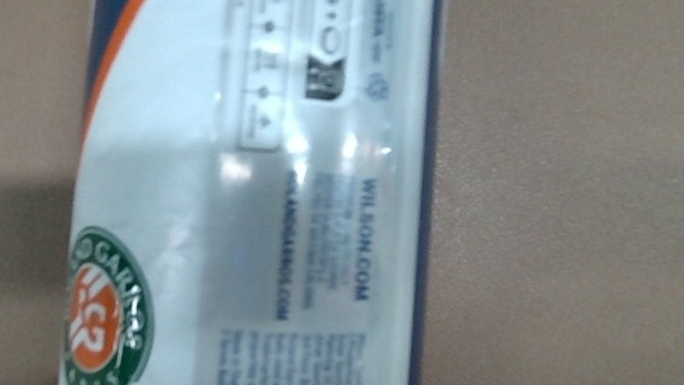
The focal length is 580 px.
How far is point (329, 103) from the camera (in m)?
0.097
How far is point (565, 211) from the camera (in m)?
0.156
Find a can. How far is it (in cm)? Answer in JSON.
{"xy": [244, 324], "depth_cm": 9.5}
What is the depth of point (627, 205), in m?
0.156
